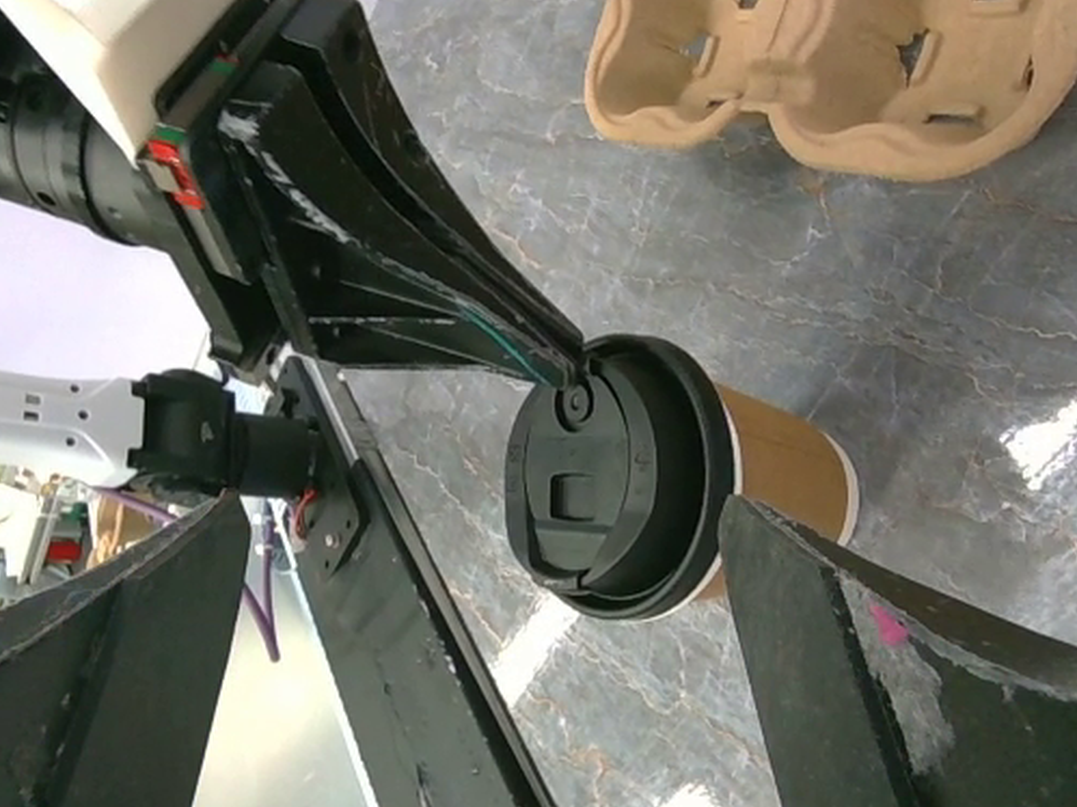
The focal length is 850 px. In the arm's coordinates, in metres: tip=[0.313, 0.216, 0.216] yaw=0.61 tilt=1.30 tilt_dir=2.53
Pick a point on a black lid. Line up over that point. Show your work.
Black lid: at (620, 458)
Going straight down, the gripper lands at: (972, 567)
Offset right in the picture ≈ -0.045 m
Offset up in the picture ≈ 0.029 m
Picture right, in the arm's axes = (cos(yaw), sin(yaw)) = (cos(0.61), sin(0.61)) = (0.820, 0.573)
Picture up, in the arm's axes = (-sin(yaw), cos(yaw)) = (-0.573, 0.820)
Move = offset right × picture right + offset up × picture up = -0.045 × (0.820, 0.573) + 0.029 × (-0.573, 0.820) = (-0.054, -0.002) m
Target = tip + move = (0.313, 0.216) + (-0.054, -0.002) = (0.259, 0.214) m
Distance to move = √((-0.054)² + (-0.002)²) = 0.054 m
Lined up to begin with (within 0.02 m)? 0.054 ≥ 0.02, so no
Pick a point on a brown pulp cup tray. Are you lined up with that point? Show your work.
Brown pulp cup tray: at (903, 33)
Going straight down, the gripper lands at: (972, 567)
Offset right in the picture ≈ 0.011 m (measured parallel to the ground, though from here the point appears left of the landing spot)
Offset up in the picture ≈ 0.191 m
Picture right, in the arm's axes = (cos(yaw), sin(yaw)) = (cos(0.61), sin(0.61)) = (0.820, 0.573)
Picture up, in the arm's axes = (-sin(yaw), cos(yaw)) = (-0.573, 0.820)
Move = offset right × picture right + offset up × picture up = 0.011 × (0.820, 0.573) + 0.191 × (-0.573, 0.820) = (-0.100, 0.163) m
Target = tip + move = (0.313, 0.216) + (-0.100, 0.163) = (0.213, 0.379) m
Distance to move = √((-0.100)² + 0.163²) = 0.191 m
Lined up (within 0.02 m)? 0.191 ≥ 0.02, so no
